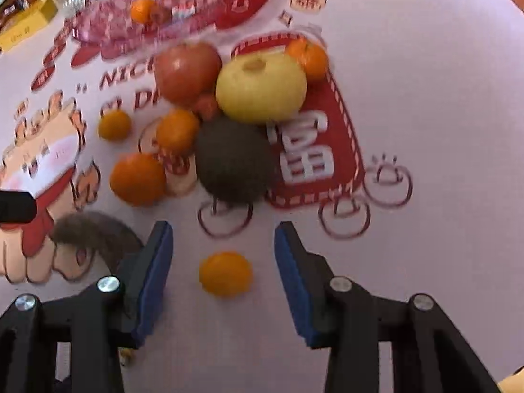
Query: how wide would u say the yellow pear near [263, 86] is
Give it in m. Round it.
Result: 0.07m
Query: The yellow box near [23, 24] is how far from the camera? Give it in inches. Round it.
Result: 21in
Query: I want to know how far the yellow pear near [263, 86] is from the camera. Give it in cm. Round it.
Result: 21cm
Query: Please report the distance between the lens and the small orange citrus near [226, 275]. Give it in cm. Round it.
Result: 17cm
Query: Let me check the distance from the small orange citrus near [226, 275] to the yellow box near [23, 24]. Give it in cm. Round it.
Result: 74cm
